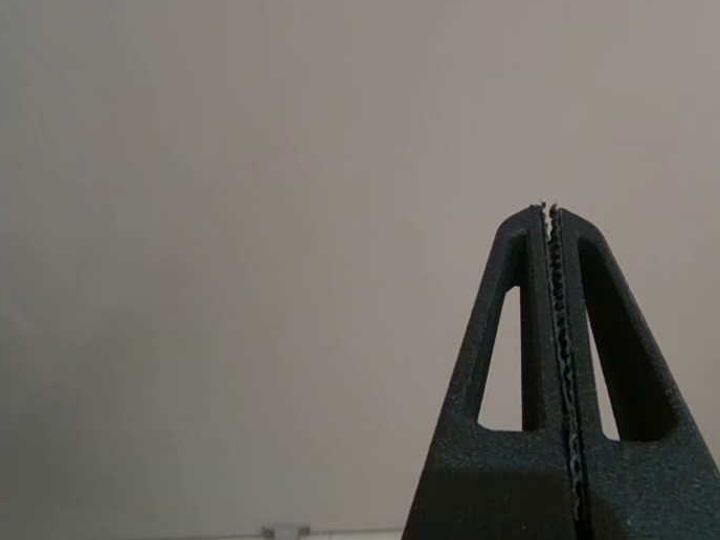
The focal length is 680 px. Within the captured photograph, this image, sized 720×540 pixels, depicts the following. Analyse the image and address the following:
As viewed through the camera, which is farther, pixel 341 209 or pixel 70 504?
pixel 70 504

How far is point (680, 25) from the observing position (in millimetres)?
378

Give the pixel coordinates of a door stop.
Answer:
(286, 538)

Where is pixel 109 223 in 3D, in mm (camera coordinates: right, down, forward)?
(-167, -32, 500)

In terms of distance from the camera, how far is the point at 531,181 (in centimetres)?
46.1

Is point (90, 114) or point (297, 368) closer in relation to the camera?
point (90, 114)

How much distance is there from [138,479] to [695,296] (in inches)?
22.56

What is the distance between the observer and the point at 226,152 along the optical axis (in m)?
0.454

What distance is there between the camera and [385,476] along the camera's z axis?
2.407 feet

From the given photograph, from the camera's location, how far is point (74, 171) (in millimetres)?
470

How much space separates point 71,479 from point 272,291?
13.74 inches

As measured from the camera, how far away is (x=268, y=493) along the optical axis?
2.490 ft

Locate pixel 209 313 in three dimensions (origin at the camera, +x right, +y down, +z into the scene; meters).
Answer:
(-0.114, 0.034, 0.561)

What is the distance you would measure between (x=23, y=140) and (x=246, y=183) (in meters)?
0.132

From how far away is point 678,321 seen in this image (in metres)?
0.555

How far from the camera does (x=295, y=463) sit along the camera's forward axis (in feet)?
2.342

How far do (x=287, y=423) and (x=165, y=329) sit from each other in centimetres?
15.9
